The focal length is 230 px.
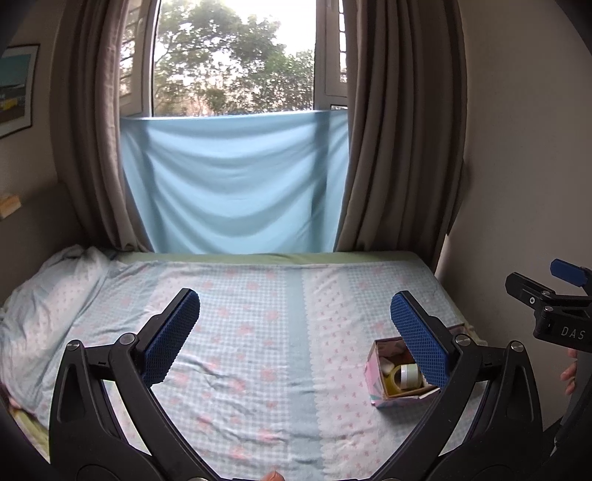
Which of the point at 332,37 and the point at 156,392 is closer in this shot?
the point at 156,392

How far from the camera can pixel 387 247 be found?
43.33 inches

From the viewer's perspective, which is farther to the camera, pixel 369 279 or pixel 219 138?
pixel 219 138

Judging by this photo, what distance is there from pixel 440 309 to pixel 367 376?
0.403 m

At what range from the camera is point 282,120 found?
0.983 meters

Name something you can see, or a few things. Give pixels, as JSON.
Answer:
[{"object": "window", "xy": [236, 55]}]

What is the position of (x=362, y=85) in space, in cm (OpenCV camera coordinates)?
(25.2, -54.7, 73.8)

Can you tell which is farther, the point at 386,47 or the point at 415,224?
the point at 415,224

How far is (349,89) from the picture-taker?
0.815 meters

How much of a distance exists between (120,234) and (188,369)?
79.7 centimetres

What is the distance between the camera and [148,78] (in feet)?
2.661

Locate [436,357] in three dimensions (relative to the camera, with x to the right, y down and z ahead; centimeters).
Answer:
(5.2, 4.9, 6.3)

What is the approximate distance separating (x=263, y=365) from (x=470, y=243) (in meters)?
0.979

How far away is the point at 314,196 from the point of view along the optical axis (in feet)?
3.803

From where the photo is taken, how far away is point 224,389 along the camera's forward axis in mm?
474

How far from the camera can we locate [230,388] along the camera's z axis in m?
0.479

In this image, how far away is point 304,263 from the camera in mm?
956

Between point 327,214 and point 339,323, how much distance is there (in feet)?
2.075
